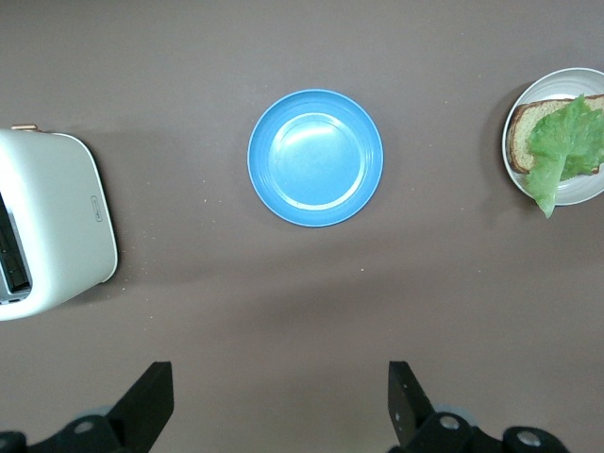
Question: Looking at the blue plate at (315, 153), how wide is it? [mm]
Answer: About 199 mm, judging by the image.

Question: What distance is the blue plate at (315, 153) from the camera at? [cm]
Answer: Looks like 55.2 cm.

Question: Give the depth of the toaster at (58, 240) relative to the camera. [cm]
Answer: The camera is 43.6 cm from the toaster at (58, 240).

